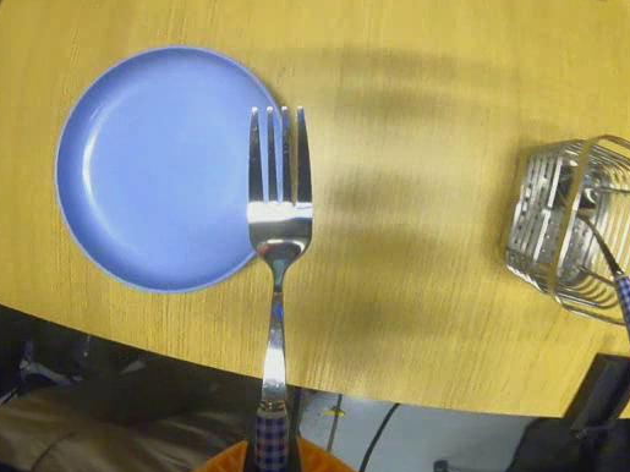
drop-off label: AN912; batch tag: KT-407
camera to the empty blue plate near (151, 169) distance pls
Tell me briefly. Looks like 11.9 in.
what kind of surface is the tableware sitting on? It's a light yellowish wood-look tabletop.
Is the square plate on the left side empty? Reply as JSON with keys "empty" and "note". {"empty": true, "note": "The plate is round, not square."}
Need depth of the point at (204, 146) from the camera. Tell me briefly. Estimated at 11.6 in.
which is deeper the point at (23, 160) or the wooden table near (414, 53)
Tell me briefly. That's the point at (23, 160).
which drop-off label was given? The drop-off label is AN912.
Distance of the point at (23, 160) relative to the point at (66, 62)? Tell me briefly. Roughly 5.0 in in a straight line.
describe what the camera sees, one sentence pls A fork with a checkered handle is held out over a table, with a round blue plate to its left and a metal wire basket holding a utensil at the right edge.
